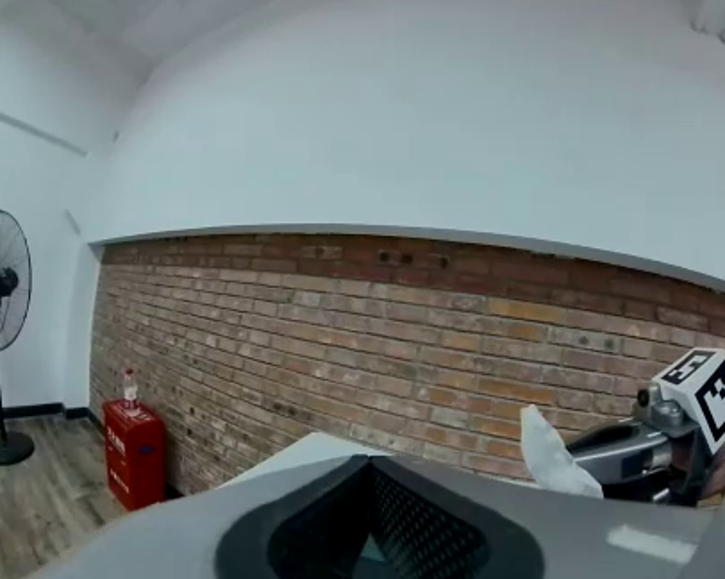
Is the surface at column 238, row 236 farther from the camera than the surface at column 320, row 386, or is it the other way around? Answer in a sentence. Between the surface at column 238, row 236 and the surface at column 320, row 386, the one lying at greater depth is the surface at column 238, row 236.
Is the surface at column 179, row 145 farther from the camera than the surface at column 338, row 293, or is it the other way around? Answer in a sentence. Between the surface at column 179, row 145 and the surface at column 338, row 293, the one lying at greater depth is the surface at column 179, row 145.
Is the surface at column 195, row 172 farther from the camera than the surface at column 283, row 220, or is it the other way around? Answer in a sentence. Between the surface at column 195, row 172 and the surface at column 283, row 220, the one lying at greater depth is the surface at column 195, row 172.
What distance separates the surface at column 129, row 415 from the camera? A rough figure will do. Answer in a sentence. The camera sees the surface at column 129, row 415 at a depth of 93 cm.
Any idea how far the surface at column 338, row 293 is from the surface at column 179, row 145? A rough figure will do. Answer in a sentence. The Euclidean distance from the surface at column 338, row 293 to the surface at column 179, row 145 measures 123 cm.
